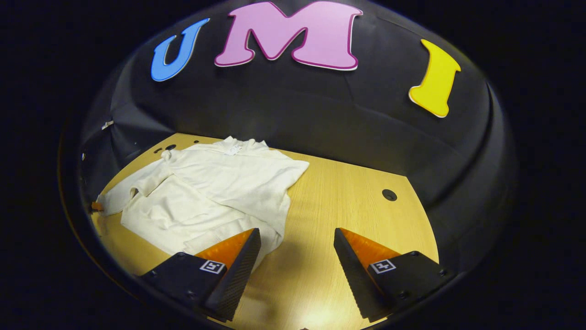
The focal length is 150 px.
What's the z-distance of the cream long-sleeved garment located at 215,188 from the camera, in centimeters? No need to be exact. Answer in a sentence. Relative to the camera, the cream long-sleeved garment located at 215,188 sits at a depth of 33 centimeters.
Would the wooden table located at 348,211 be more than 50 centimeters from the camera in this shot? No.
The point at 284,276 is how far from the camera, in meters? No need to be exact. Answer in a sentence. The z-distance from the camera to the point at 284,276 is 0.18 meters.
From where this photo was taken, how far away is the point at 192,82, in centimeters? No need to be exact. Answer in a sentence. Seen from the camera, the point at 192,82 lies at a depth of 32 centimeters.
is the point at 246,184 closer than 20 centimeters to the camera No.
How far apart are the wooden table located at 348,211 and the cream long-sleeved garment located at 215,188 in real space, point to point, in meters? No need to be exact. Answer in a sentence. The distance separating the wooden table located at 348,211 and the cream long-sleeved garment located at 215,188 is roughly 0.33 meters.
